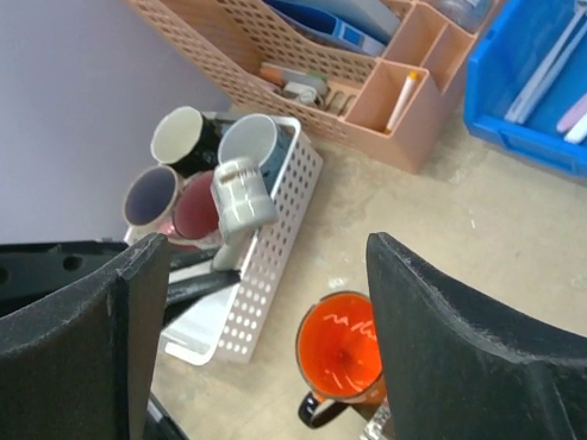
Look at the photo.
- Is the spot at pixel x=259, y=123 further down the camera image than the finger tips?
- No.
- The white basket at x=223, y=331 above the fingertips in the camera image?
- No.
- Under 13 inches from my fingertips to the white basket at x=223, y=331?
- No.
